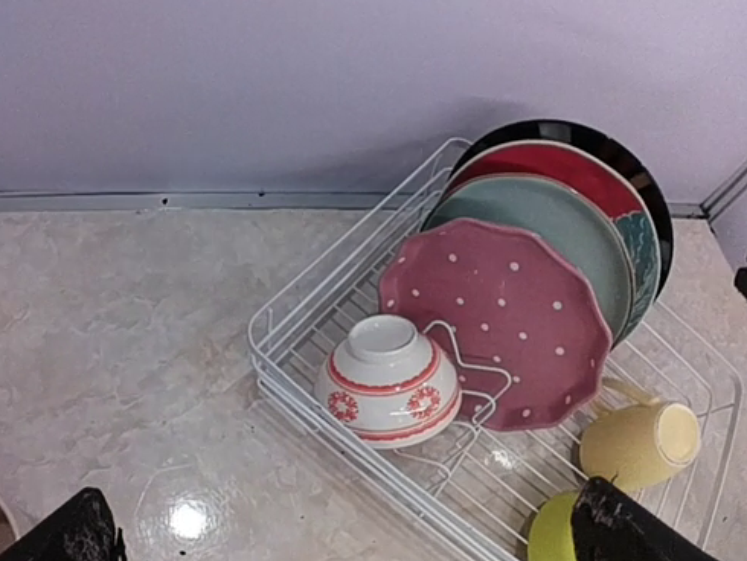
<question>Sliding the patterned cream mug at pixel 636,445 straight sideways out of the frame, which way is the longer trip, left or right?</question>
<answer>Left.</answer>
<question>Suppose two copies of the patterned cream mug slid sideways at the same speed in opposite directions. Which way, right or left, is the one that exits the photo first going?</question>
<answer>Right.</answer>
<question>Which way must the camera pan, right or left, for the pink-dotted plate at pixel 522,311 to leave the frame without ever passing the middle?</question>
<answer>Left.</answer>
